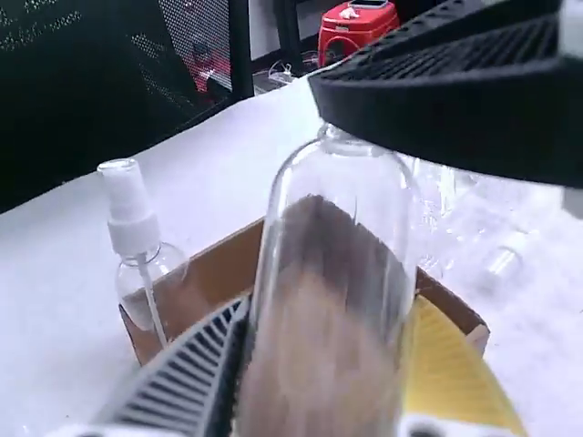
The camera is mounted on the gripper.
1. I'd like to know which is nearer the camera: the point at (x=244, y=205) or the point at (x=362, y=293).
the point at (x=362, y=293)
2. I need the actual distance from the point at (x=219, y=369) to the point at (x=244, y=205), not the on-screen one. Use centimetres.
29.3 cm
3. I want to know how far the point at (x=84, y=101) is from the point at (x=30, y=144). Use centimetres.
8.7 cm
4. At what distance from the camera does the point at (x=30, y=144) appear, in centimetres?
51.4 cm
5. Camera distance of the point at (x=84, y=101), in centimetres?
50.9 cm
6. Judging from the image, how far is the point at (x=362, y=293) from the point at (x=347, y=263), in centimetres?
0.8 cm
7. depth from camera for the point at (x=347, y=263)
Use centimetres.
9.3 cm
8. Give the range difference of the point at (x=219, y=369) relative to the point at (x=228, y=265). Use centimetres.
-21.2 cm
